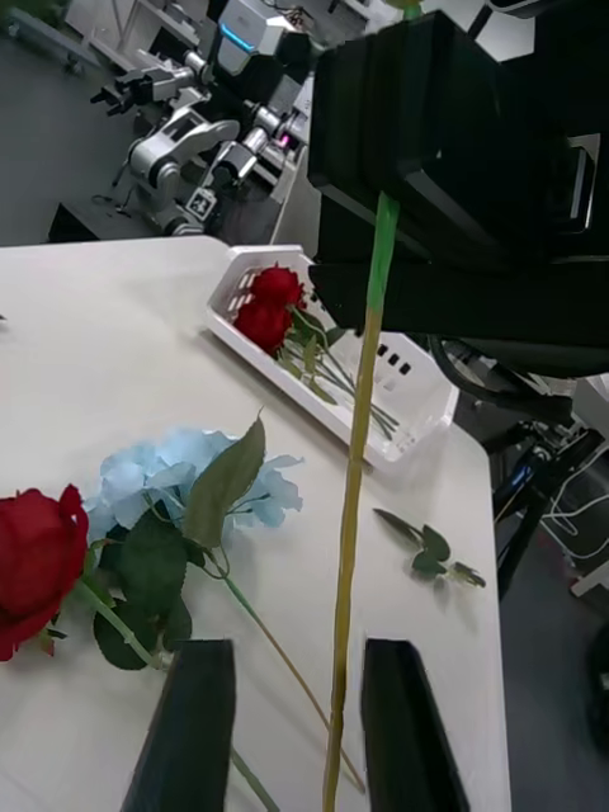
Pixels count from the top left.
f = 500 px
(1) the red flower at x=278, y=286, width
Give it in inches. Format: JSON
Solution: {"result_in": 1.9}
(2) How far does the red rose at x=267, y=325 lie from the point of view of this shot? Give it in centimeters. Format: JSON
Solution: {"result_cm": 66.5}
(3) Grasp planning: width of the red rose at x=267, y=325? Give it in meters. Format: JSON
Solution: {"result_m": 0.072}
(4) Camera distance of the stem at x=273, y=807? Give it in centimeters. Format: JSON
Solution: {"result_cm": 29.5}
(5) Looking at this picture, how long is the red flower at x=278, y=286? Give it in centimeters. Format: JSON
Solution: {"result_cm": 7.0}
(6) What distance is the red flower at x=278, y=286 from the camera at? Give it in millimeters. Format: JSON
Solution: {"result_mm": 659}
